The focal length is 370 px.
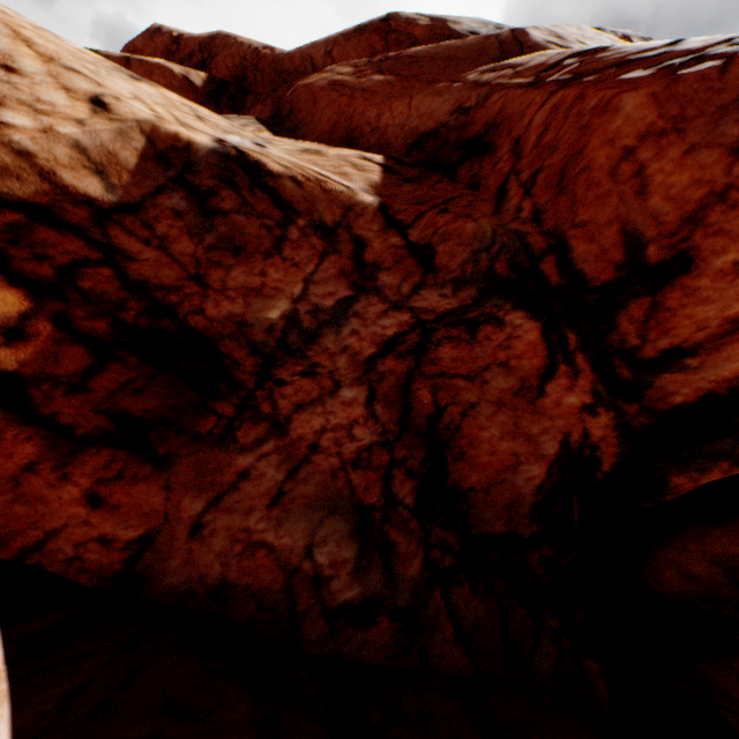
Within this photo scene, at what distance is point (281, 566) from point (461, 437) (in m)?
2.68

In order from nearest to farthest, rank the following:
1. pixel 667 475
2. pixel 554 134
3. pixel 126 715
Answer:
pixel 126 715 < pixel 667 475 < pixel 554 134

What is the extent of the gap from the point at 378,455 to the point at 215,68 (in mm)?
18080

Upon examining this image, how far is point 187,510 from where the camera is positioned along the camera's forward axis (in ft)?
13.5

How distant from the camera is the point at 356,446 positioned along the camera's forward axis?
4.56 meters

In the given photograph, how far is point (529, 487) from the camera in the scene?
194 inches

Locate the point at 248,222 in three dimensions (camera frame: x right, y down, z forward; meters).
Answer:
(-1.58, -1.93, 4.84)

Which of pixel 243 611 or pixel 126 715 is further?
pixel 243 611

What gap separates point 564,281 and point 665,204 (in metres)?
1.26

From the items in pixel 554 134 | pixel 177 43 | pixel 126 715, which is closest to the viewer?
pixel 126 715

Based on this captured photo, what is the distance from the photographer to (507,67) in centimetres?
716

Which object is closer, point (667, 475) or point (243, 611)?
point (243, 611)

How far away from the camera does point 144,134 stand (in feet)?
14.7

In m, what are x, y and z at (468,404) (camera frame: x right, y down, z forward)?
(1.32, 0.47, 4.93)

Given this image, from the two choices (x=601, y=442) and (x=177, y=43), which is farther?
(x=177, y=43)

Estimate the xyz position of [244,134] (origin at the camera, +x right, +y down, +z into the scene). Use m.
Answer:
(-1.97, -3.69, 5.80)

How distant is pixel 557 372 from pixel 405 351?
2017mm

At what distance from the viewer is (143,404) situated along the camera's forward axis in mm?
4645

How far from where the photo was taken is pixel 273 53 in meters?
14.5

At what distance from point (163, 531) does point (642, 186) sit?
6.69m

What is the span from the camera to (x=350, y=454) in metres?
4.53

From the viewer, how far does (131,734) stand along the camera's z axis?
8.90 ft

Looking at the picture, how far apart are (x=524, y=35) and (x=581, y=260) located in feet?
25.4
